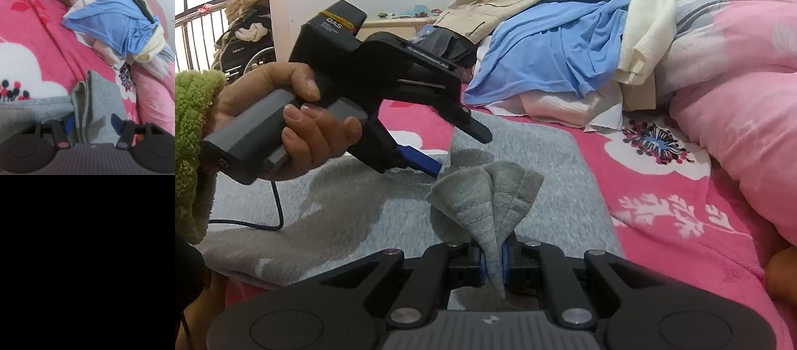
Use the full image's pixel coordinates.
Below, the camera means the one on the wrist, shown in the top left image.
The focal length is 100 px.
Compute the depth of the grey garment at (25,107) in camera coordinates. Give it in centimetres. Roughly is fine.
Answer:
Looks like 10 centimetres.
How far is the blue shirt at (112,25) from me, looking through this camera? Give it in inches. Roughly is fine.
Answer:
Estimated at 8 inches.
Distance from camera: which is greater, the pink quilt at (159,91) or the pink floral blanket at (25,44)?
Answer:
The farther one is the pink quilt.
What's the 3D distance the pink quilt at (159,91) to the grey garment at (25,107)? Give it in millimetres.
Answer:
Estimated: 432 millimetres.
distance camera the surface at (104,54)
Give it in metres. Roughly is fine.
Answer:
0.27 metres or so.
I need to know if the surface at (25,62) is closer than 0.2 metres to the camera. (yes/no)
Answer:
yes
